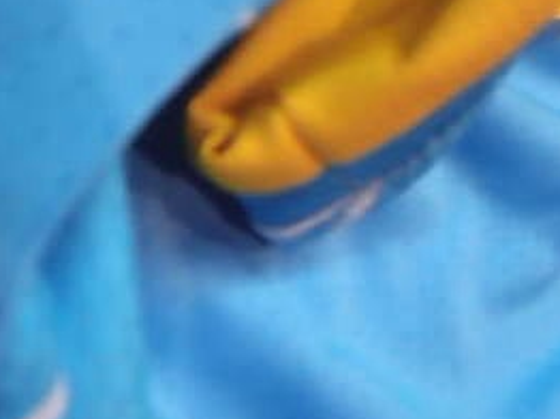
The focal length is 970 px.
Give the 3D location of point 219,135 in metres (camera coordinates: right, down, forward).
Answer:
(-0.006, -0.007, 0.093)

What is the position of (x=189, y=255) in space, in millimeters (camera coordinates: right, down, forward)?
(-11, 5, 112)

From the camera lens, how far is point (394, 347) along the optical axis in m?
0.140

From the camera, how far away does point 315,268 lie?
128 mm

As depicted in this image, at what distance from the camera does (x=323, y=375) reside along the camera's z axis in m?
0.127

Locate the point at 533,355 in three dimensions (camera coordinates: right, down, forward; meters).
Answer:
(0.043, 0.025, 0.166)

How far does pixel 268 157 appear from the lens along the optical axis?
92 millimetres

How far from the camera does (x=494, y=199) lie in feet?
0.513

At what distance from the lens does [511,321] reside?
0.532 feet

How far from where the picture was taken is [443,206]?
147mm

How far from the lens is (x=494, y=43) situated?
0.091m

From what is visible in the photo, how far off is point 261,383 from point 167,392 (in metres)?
0.015

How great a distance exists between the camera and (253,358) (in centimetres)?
12.0
